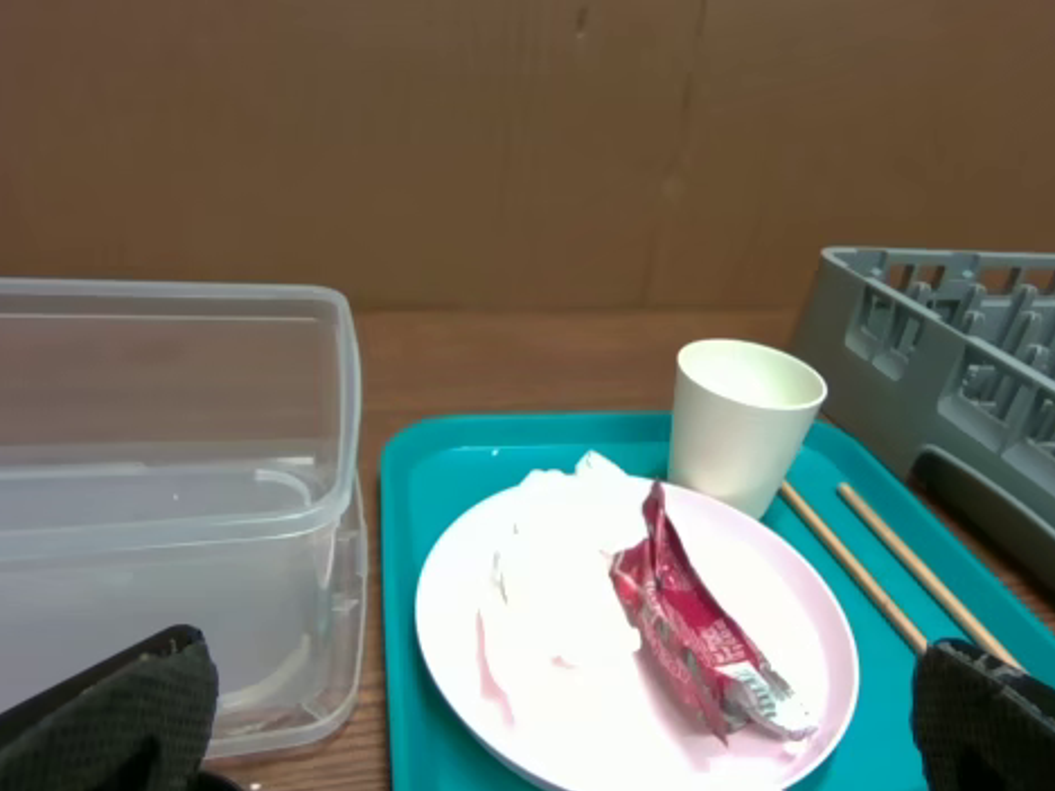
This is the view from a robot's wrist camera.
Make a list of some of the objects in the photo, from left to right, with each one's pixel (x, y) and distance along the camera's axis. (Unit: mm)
white crumpled napkin: [548, 596]; 312 mm
red snack wrapper: [711, 668]; 283 mm
white cup: [745, 411]; 357 mm

